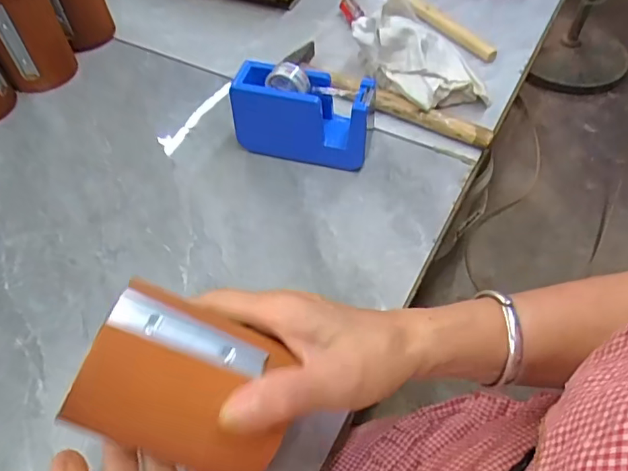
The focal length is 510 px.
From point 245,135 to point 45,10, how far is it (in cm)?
24.4

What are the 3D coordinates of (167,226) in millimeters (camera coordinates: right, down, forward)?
(-130, -7, 455)

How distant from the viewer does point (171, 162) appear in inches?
20.02

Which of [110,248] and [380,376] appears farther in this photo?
[110,248]

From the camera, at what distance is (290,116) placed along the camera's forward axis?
45.9 centimetres

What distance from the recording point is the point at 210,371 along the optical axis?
0.243 meters

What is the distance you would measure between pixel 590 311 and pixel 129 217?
0.374 meters

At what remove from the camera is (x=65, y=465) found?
0.259m

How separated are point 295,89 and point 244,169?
0.093m

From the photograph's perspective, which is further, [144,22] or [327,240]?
[144,22]

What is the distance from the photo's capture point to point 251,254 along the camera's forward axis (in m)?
0.439

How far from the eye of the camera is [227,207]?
0.469m

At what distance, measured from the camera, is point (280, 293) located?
28.5 centimetres

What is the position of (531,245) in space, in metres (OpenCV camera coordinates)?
(0.556, 0.025, 1.280)

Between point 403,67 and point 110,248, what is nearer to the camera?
point 110,248

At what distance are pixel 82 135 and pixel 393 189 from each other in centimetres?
31.8

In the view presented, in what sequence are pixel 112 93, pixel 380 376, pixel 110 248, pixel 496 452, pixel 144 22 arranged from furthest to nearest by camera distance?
pixel 144 22
pixel 112 93
pixel 110 248
pixel 496 452
pixel 380 376

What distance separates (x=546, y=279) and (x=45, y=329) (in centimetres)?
120.8

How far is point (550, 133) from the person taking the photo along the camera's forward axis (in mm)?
1429

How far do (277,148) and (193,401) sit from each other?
30.3 centimetres

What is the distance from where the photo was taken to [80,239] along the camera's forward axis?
1.466 ft

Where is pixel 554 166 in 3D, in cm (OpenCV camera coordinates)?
(64.8, -18.4, 135.8)

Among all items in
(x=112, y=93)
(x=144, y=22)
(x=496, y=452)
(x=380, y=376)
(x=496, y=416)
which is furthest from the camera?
(x=144, y=22)
